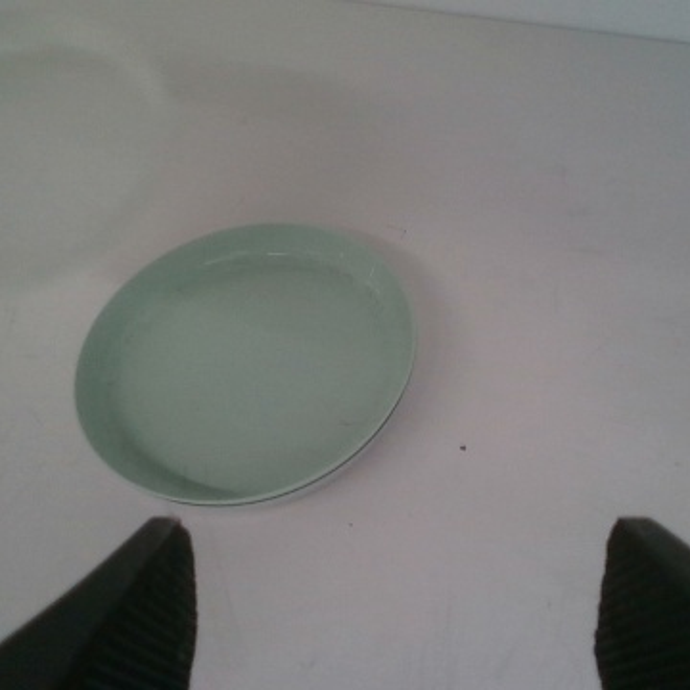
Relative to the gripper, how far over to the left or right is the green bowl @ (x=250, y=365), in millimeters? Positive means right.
-66
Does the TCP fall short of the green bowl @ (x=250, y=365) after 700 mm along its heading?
no
